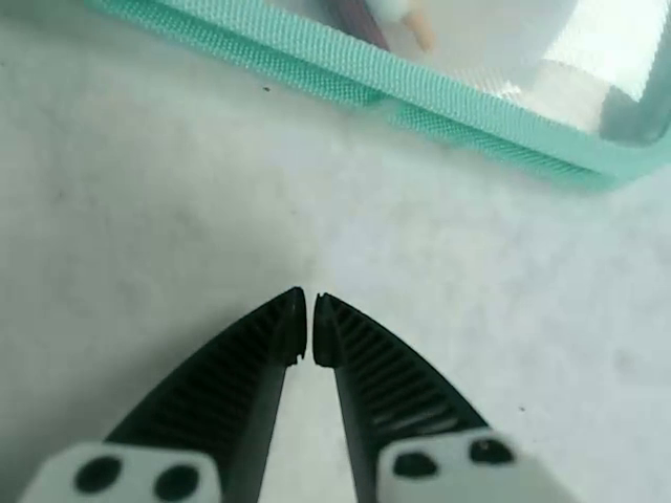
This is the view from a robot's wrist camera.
Say the depth of point (503, 126). (in cm) Format: JSON
Answer:
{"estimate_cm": 16.9}
How far from the camera would you say point (287, 132) is? (in cm) Format: JSON
Answer:
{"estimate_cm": 16.9}
Who is nearer to the camera, point (596, 116) or point (161, 187)? Format: JSON
Answer:
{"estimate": "point (161, 187)"}
What's the depth of point (37, 85) in this frame? (in cm) Format: JSON
Answer:
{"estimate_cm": 15.3}
Taking depth into account, what's the distance between point (503, 126) and point (161, 187)? (in cm) Format: JSON
Answer:
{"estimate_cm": 12.1}
how far away is point (454, 183) from the camera in this shot
(in cm) Format: JSON
Answer:
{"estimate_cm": 18.3}
Given 4.2 centimetres, is point (173, 430) nearer the camera than that? Format: JSON
Answer:
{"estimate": false}
Measure point (173, 430) to point (287, 132), straight line. (in cm) Format: JSON
Answer:
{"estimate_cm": 11.1}
